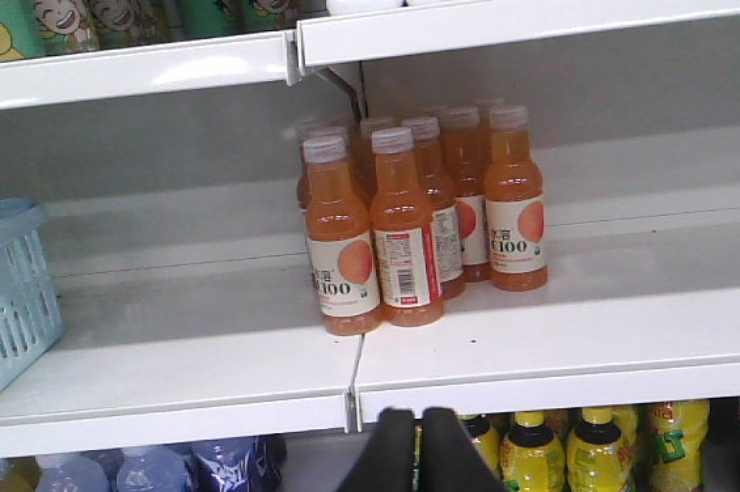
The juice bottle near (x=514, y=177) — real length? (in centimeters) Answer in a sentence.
It's 19.8 centimeters long.
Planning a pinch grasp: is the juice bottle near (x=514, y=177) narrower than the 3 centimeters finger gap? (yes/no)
no
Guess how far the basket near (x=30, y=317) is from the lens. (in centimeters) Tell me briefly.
Approximately 68.1 centimeters.
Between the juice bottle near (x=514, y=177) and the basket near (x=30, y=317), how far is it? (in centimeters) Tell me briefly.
About 52.5 centimeters apart.
